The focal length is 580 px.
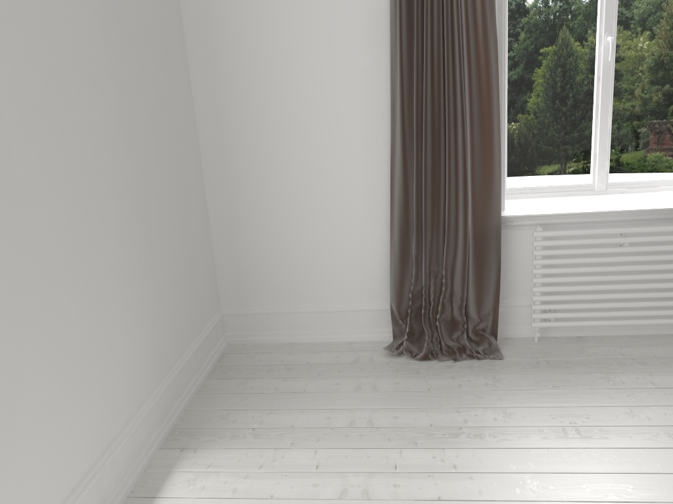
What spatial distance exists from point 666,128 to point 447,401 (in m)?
1.89

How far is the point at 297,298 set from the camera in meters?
3.17

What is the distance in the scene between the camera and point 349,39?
2.78 meters

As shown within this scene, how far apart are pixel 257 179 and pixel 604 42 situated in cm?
190

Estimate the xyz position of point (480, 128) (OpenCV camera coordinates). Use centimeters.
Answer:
(67, -57, 271)

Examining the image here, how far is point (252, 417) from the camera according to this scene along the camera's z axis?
251 centimetres

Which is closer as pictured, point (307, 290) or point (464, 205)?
point (464, 205)

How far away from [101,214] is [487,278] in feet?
5.89

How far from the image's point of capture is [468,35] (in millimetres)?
2596

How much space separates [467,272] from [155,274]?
1.49 m

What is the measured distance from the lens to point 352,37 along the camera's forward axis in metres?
2.78

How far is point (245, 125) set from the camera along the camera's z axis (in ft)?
9.66

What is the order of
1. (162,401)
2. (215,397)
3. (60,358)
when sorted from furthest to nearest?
(215,397), (162,401), (60,358)

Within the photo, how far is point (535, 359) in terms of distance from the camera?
282 centimetres

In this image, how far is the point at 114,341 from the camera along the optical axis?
2.06 m

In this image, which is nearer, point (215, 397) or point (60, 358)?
point (60, 358)

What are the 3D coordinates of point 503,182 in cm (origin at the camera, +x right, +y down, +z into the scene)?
(84, -35, 292)

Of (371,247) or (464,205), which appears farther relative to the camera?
(371,247)

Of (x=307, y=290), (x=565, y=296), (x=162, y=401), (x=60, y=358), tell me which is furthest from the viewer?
(x=307, y=290)

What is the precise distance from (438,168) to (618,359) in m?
1.25

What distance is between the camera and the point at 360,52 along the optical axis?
2.79 m

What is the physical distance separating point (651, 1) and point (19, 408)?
3248 mm

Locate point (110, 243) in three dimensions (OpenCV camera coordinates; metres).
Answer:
(-0.80, -0.03, 2.06)
